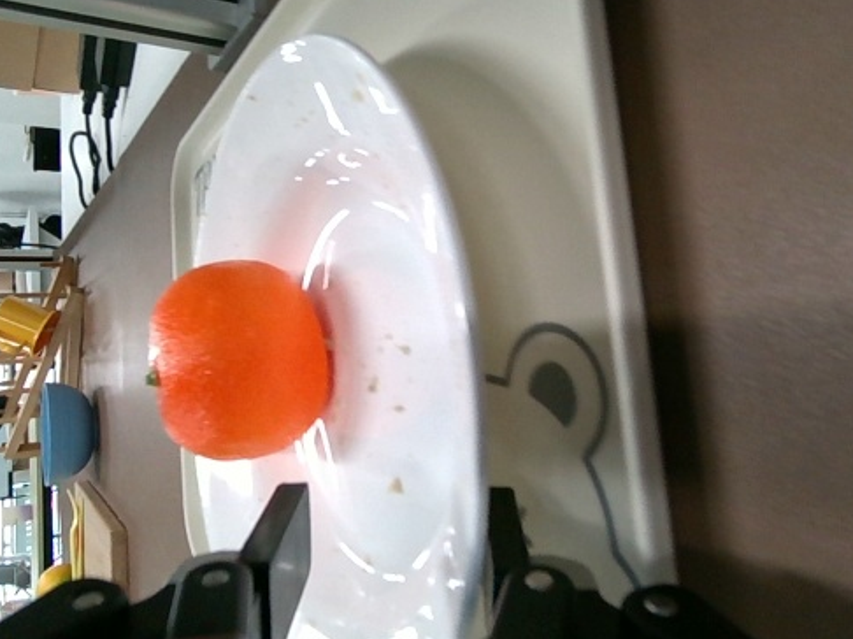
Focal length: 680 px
**Looking at this frame, how far are the fingertips from the orange at x=236, y=336? (Unit: metres) Reply in plain English.**
Roughly 0.100 m.

**What left-right shift would put the TCP in line with the white plate at x=325, y=188? (Unit: metres) Reply in plain English.**
0.030 m to the left, roughly.

**Robot, how far forward along the gripper's axis is the white plate at x=325, y=188 from your fingertips? (Unit: metres) Reply in plain English.**
0.093 m in the pointing direction.

